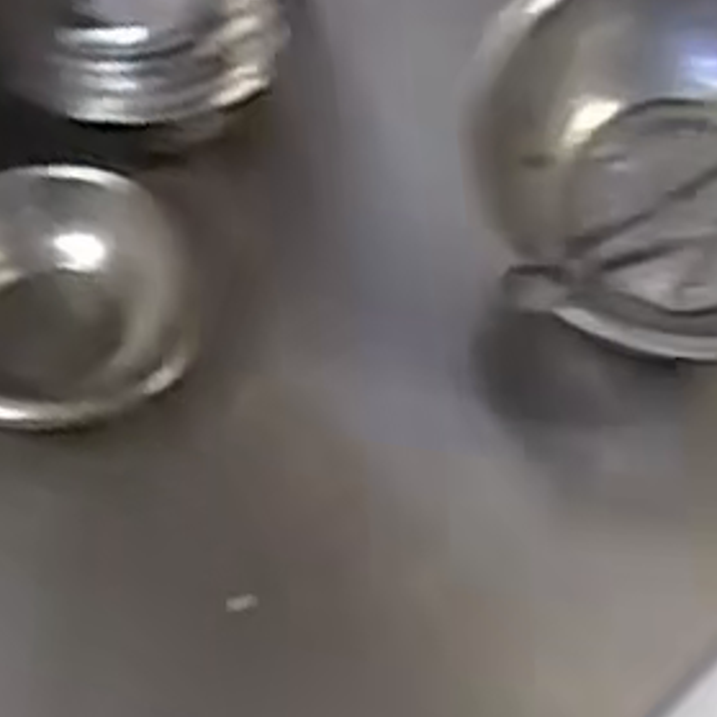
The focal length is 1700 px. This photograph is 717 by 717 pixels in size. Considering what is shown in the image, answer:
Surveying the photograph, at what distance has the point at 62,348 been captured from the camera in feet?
2.62

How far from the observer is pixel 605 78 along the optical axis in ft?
2.82

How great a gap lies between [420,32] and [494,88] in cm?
21.1

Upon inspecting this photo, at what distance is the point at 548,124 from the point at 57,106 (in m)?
0.24

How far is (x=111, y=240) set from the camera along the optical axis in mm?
828

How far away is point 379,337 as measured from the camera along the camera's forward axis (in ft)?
2.82

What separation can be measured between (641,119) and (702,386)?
141 millimetres

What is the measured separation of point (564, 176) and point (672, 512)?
0.18 metres

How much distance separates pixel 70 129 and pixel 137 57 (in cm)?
5.3

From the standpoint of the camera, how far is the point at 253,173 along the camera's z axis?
0.86m

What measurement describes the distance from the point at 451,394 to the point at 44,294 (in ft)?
0.67

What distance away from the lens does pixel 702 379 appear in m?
0.87

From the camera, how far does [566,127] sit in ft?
2.79

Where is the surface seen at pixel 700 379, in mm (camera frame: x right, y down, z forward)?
(177, 10, 872)

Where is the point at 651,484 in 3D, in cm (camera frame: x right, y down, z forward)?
(14.6, 6.2, 83.7)

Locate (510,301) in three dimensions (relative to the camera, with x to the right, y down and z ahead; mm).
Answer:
(71, -26, 792)

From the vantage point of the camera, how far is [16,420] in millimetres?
773

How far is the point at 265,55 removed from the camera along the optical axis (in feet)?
2.69
